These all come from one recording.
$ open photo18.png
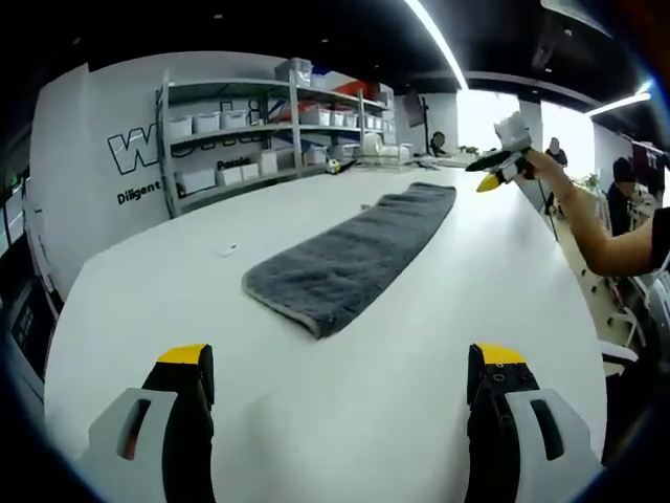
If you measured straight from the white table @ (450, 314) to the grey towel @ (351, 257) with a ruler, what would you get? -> 6.1 inches.
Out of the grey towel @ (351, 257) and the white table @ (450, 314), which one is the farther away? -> The grey towel.
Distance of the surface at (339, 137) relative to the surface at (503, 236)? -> 157.8 inches.
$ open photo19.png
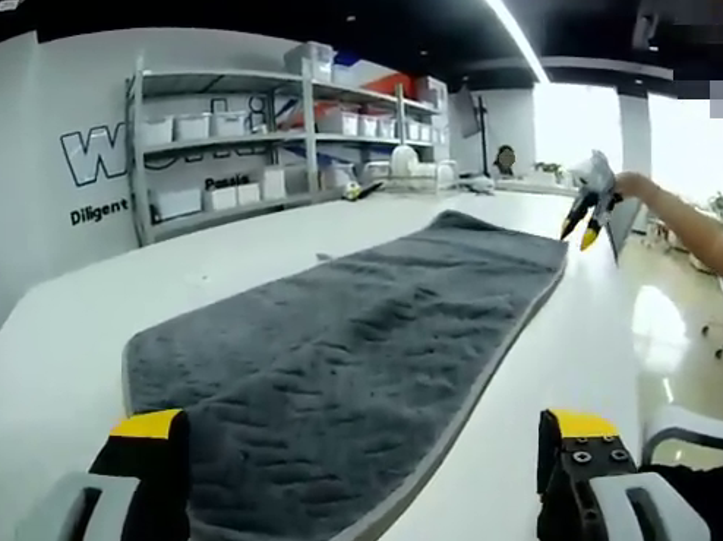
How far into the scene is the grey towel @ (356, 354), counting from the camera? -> 9.7 inches.
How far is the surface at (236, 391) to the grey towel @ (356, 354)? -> 4.0 inches.
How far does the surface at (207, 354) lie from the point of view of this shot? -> 10.0 inches.
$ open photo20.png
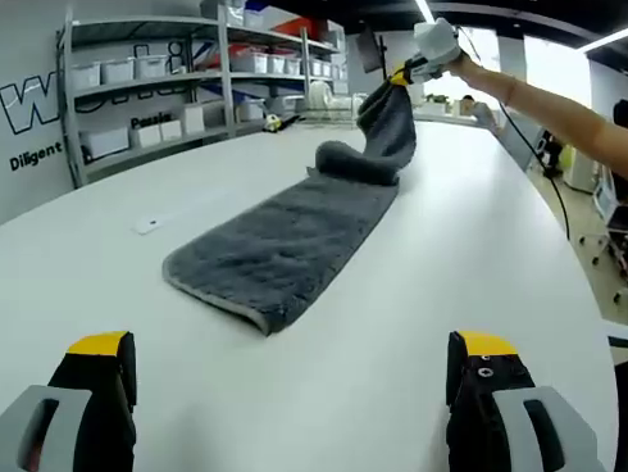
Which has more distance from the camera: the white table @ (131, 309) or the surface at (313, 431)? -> The white table @ (131, 309).
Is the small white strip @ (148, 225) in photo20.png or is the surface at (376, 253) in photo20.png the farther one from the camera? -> The small white strip @ (148, 225) in photo20.png.
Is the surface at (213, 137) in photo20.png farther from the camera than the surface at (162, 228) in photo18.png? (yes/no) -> Yes.
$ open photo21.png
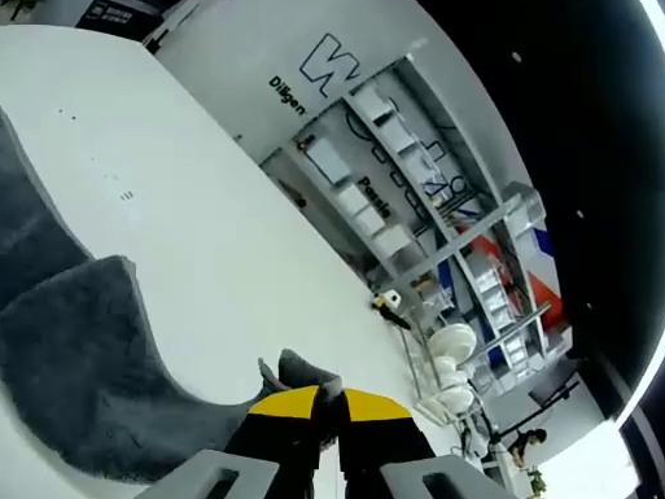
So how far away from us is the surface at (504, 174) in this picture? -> 100.1 inches.
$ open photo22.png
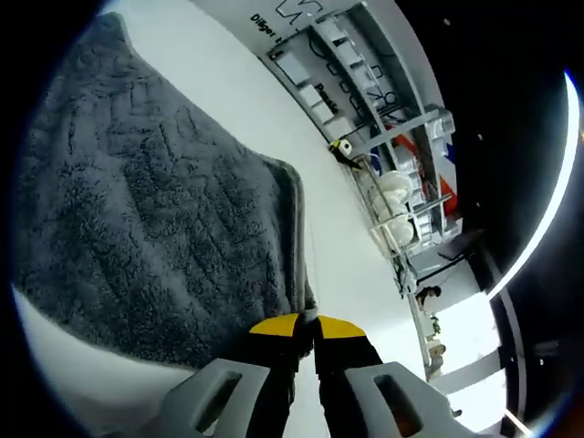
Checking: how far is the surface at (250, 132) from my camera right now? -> 8.1 inches.
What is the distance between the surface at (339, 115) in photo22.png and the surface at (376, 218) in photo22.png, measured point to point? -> 73.3 inches.
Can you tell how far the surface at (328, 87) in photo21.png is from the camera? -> 85.4 inches.
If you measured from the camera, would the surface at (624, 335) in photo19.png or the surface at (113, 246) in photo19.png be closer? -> The surface at (624, 335) in photo19.png.
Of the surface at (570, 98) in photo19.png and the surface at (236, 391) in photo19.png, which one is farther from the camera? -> The surface at (570, 98) in photo19.png.
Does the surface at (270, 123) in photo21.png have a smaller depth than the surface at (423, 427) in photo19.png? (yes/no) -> No.
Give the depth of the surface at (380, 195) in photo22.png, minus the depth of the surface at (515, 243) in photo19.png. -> 5.4 inches.
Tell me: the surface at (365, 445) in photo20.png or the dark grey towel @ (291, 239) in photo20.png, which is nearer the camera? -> The surface at (365, 445) in photo20.png.
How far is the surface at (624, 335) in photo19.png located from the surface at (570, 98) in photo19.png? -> 246.2 inches.
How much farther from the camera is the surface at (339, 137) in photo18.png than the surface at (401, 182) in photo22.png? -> 119.3 inches.
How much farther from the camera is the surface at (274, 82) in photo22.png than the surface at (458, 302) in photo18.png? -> 12.2 inches.
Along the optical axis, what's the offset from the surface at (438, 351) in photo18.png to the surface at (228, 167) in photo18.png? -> 87.3 inches.
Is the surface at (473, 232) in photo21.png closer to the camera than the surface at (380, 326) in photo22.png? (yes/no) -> No.
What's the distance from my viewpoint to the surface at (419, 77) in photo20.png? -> 17.1 inches.
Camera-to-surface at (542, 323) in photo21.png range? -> 133.7 inches.
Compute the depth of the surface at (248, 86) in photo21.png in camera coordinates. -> 82.5 inches.
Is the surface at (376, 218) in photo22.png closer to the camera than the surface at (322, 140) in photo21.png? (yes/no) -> Yes.
